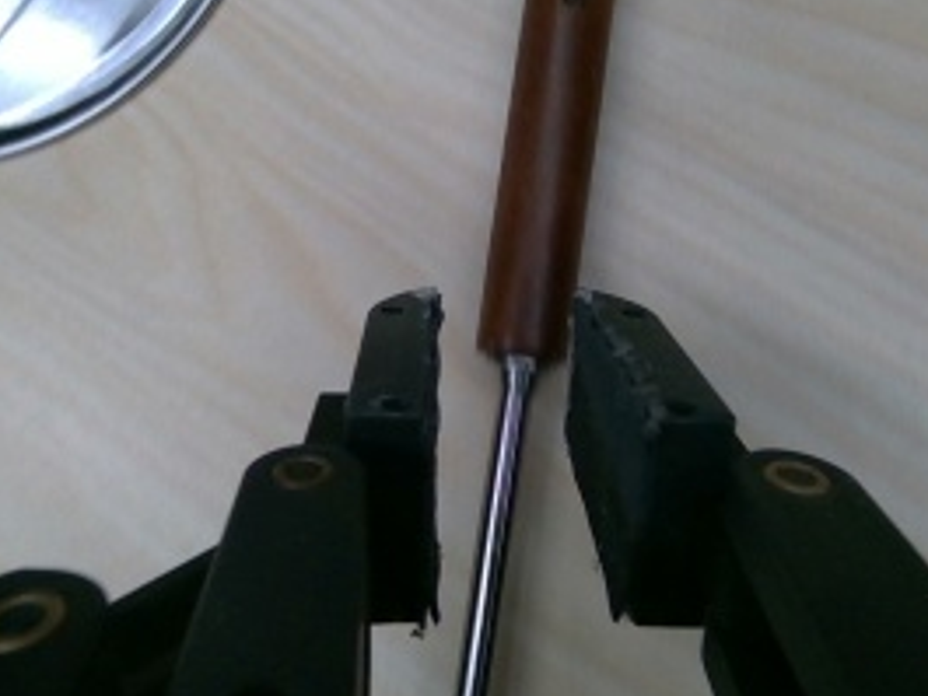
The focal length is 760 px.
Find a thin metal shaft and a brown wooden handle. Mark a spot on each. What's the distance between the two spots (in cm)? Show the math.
Thin metal shaft: pixel (516, 365), depth ≈ 14.7 cm
Brown wooden handle: pixel (527, 208), depth ≈ 14.8 cm
Offset across the image ≈ 3.1 cm
Depth offset = 14.8 - 14.7 = 0.1 cm
Distance = √(offset across the image² + depth offset²) = √(3.1² + 0.1²) = 3.1 cm
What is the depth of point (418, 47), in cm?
16.7
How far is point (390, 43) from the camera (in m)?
0.168
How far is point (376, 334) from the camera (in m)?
0.089
